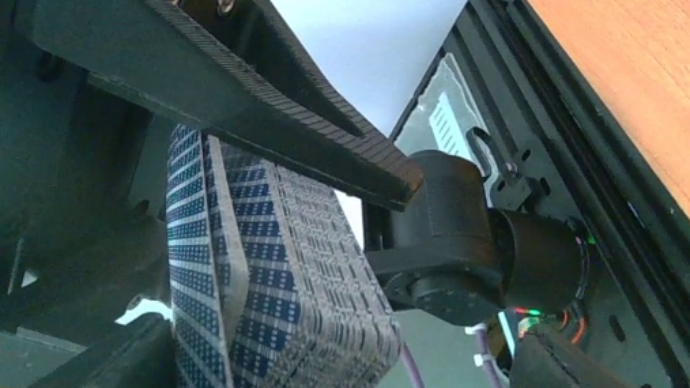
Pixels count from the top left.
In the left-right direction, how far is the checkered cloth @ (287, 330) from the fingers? About 7 millimeters left, I think.
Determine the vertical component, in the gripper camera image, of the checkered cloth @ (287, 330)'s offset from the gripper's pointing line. I'd say 28 millimeters up.
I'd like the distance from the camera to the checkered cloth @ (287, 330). Approximately 61 millimeters.
